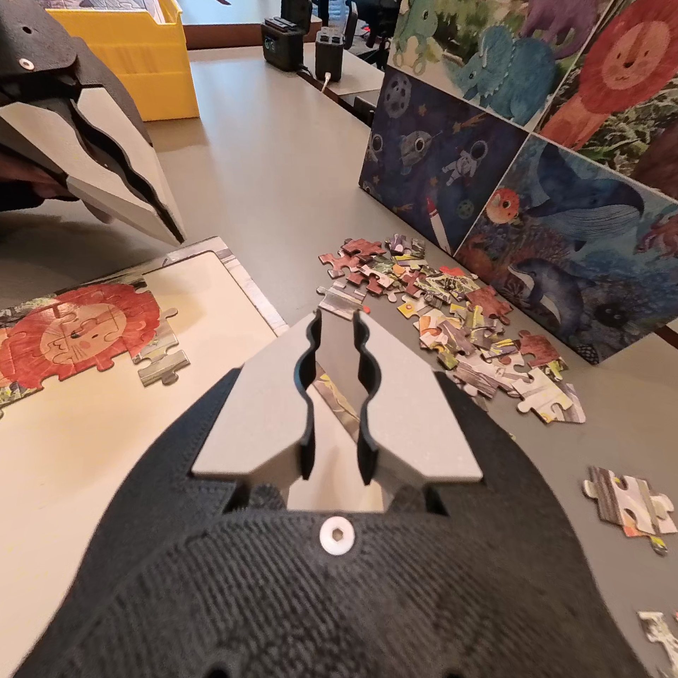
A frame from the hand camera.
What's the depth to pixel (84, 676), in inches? 1.4
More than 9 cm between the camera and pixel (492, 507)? nope
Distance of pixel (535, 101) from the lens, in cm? 19.5
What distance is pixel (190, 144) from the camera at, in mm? 362
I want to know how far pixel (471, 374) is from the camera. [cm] 21.5
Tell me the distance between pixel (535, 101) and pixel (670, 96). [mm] 69
